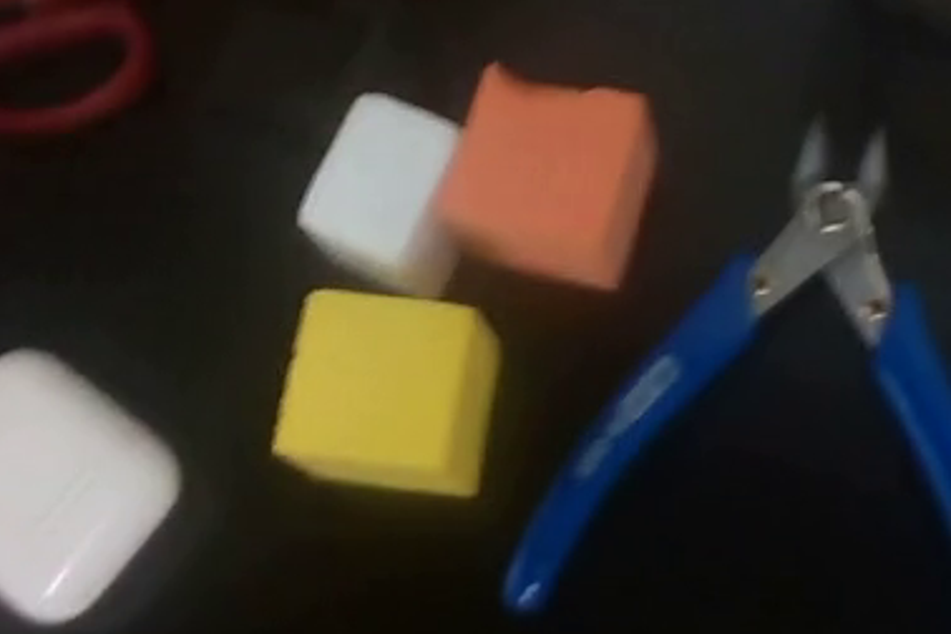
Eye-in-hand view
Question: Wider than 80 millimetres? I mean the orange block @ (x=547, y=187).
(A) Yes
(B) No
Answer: (B)

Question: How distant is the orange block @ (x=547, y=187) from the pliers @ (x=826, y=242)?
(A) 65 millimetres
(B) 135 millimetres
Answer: (A)

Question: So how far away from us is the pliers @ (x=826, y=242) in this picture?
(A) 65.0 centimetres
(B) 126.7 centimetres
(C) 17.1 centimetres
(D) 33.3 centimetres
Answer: (D)

